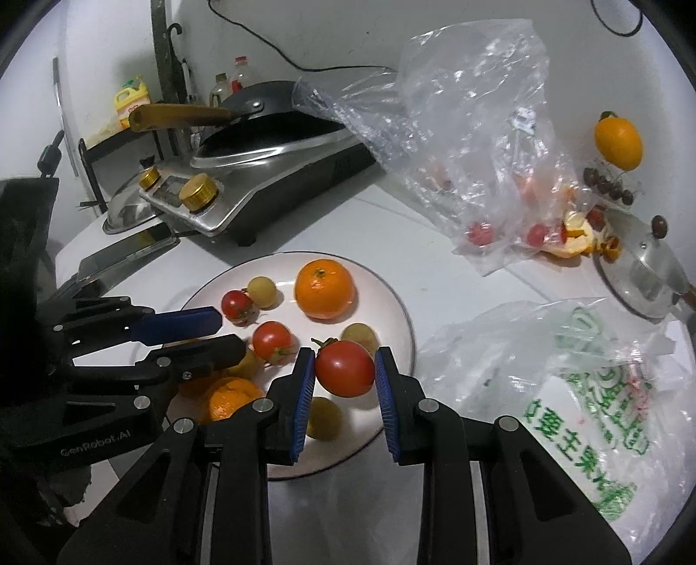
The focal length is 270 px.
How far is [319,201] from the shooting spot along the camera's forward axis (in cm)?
35.8

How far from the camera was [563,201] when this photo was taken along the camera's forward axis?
21.6cm

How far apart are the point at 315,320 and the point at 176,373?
0.117m

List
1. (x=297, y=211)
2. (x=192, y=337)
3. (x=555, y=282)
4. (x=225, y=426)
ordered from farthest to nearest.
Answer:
(x=297, y=211), (x=555, y=282), (x=192, y=337), (x=225, y=426)

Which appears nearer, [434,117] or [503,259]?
[434,117]

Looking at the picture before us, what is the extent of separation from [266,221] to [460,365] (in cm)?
25.5

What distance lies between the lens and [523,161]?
0.210 meters

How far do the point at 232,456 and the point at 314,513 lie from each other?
0.099 metres

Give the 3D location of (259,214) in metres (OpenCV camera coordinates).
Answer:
(-0.093, -0.076, 0.277)

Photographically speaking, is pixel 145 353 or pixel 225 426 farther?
pixel 145 353

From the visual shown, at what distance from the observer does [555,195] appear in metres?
0.213

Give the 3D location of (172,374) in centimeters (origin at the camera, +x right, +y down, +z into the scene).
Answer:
(-7.5, 3.9, 9.5)

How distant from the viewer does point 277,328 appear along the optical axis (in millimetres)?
167

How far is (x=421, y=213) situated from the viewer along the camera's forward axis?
0.321 metres

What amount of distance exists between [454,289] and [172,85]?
44.59 inches

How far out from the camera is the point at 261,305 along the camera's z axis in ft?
0.671

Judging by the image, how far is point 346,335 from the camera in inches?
6.51

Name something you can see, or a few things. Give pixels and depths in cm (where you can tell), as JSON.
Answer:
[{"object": "red tomato", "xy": [345, 368], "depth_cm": 11.3}, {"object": "printed bag", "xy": [587, 370]}, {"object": "white plate", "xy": [383, 296], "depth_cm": 18.6}, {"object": "pot lid", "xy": [644, 270]}]
